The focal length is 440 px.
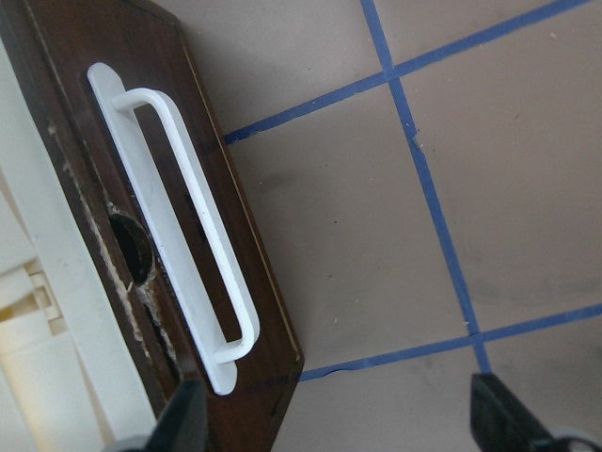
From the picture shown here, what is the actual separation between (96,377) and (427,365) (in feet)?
0.993

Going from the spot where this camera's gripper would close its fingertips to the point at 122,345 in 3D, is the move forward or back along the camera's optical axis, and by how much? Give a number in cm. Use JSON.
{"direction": "forward", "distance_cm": 5.5}

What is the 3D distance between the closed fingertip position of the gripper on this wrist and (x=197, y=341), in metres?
0.120

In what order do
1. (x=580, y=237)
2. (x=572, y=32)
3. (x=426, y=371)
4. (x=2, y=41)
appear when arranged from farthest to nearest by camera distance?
(x=426, y=371) > (x=580, y=237) > (x=572, y=32) > (x=2, y=41)

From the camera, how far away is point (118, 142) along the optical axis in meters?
0.237

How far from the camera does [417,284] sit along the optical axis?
0.393 metres

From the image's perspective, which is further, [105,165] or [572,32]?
[572,32]

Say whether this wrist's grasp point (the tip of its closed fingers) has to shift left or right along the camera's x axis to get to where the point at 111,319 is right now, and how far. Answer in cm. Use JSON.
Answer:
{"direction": "left", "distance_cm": 10.5}

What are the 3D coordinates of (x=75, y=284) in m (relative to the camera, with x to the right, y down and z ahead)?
(-0.104, 0.026, 0.200)

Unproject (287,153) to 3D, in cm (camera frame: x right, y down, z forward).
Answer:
(-1.3, -6.7, 39.5)

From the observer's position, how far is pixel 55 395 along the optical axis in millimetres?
186

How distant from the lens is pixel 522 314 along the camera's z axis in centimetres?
37.9

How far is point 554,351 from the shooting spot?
0.379 meters

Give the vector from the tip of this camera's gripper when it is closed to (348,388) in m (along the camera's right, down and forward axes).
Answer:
(0.033, 0.100, 0.269)

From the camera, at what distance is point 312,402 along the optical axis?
0.441 metres

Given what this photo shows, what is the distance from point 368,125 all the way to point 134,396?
273 mm

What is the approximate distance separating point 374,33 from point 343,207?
148 millimetres

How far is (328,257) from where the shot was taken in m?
0.406

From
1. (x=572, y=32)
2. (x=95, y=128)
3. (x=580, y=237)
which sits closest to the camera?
(x=95, y=128)

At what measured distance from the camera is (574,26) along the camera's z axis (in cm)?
32.8

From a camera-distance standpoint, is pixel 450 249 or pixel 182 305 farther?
pixel 450 249

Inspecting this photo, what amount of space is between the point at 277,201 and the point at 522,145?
21.3cm

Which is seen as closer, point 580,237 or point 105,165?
point 105,165

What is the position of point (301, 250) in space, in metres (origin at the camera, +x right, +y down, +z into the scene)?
(-0.001, 0.022, 0.411)

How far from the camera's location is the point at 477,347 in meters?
0.393

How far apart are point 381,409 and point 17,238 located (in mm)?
355

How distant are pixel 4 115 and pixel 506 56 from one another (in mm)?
339
